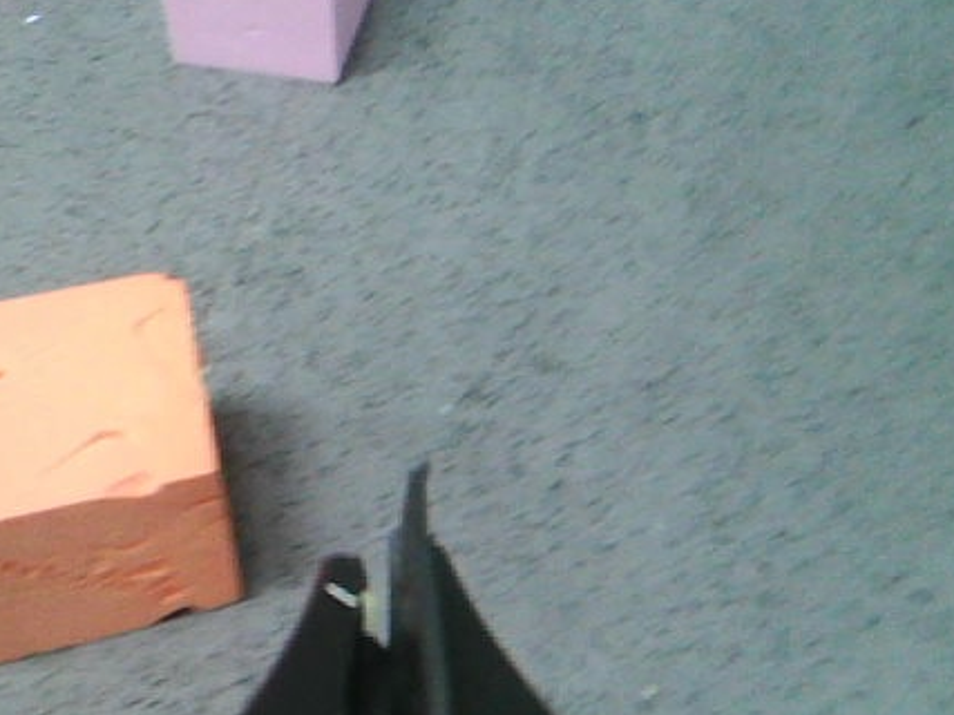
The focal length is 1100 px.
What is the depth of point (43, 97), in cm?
39.9
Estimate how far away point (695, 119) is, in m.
0.388
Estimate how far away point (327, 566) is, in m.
0.111
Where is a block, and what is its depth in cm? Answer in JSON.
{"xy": [56, 485], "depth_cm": 22.3}
